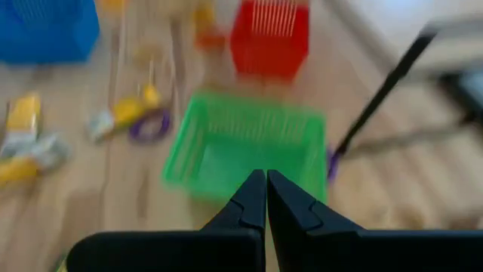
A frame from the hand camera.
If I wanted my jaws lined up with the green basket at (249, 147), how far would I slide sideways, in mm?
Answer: left: 8
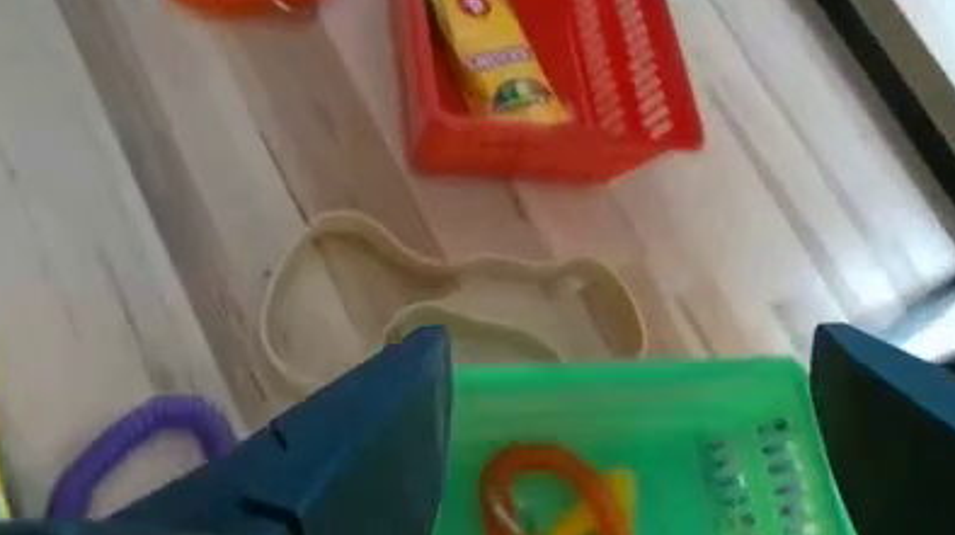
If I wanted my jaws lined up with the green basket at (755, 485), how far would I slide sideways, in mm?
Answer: right: 55
